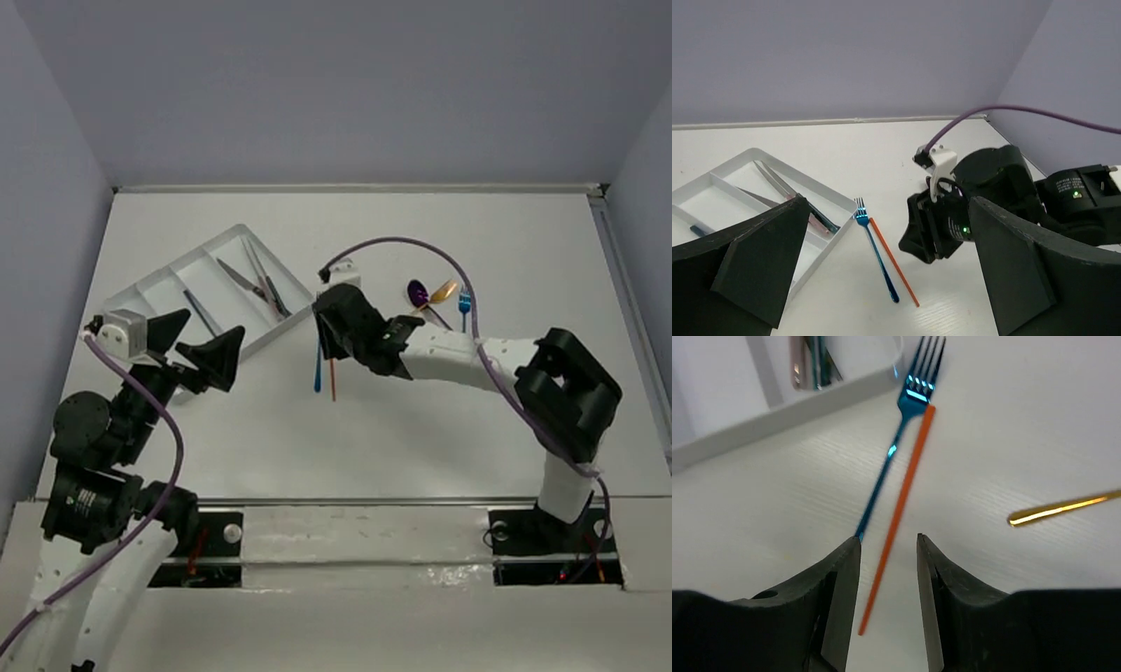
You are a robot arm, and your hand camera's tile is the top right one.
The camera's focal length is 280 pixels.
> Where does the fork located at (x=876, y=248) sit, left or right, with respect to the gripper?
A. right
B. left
B.
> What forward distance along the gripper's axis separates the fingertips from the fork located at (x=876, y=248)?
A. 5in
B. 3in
A.
